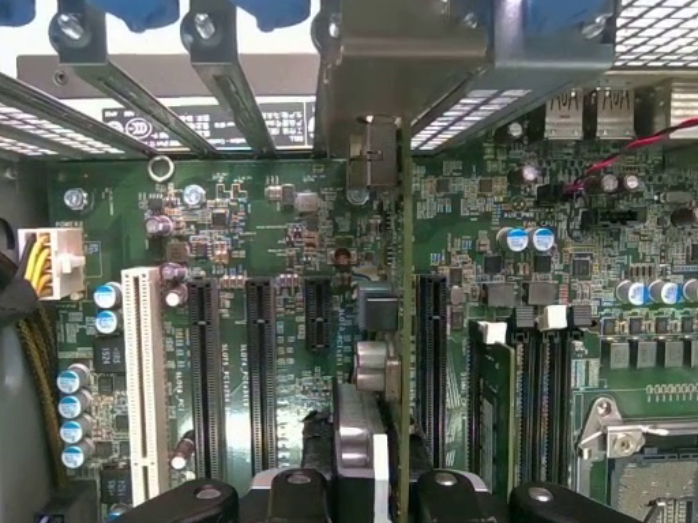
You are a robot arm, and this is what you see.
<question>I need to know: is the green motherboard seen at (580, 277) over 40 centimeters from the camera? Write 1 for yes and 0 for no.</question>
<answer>0</answer>
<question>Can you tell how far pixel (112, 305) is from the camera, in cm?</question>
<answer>18.3 centimeters</answer>
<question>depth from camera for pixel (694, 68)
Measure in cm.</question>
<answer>16.4 centimeters</answer>
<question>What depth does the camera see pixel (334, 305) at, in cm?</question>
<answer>19.6 centimeters</answer>
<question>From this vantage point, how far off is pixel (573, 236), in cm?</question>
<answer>20.0 centimeters</answer>
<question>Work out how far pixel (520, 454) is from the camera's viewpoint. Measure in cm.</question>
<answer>20.3 centimeters</answer>
